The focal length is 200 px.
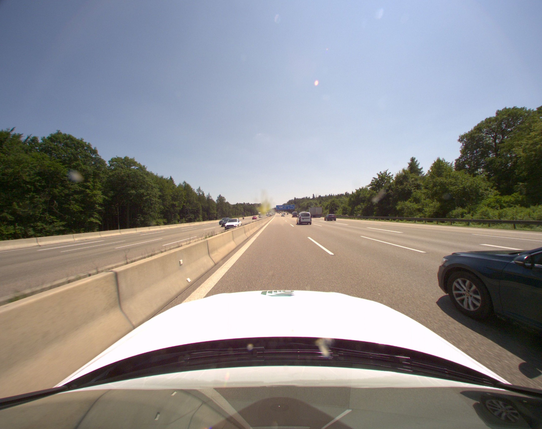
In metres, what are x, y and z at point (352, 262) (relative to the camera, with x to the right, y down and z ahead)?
(2.42, 1.52, 6.31)

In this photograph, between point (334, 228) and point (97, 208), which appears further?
point (97, 208)

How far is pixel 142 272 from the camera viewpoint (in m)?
3.20

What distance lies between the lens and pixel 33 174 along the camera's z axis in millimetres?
39333

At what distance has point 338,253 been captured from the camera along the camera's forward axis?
780 cm

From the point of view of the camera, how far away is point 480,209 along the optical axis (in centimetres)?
2650

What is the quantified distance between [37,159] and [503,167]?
88559 mm

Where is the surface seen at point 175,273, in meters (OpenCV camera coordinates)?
(-2.05, 1.22, 4.18)

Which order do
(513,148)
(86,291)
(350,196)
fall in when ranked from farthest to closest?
(350,196) → (513,148) → (86,291)

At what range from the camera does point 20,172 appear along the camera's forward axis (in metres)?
38.3

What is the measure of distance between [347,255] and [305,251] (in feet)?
5.32

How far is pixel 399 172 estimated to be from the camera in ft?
145

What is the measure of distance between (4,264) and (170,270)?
43.5 feet

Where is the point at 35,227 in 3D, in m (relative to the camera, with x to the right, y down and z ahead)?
(-53.43, 3.03, 45.20)

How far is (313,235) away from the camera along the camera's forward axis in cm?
1467

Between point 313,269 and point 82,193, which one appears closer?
point 313,269

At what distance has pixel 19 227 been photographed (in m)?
37.0

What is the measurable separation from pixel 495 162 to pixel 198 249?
51.6 m

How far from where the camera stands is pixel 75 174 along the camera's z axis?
150ft

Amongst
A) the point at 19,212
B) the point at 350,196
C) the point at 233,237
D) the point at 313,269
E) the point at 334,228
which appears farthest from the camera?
the point at 350,196

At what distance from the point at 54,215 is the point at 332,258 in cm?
6265

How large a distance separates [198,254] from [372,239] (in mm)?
10015

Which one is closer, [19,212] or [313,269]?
[313,269]
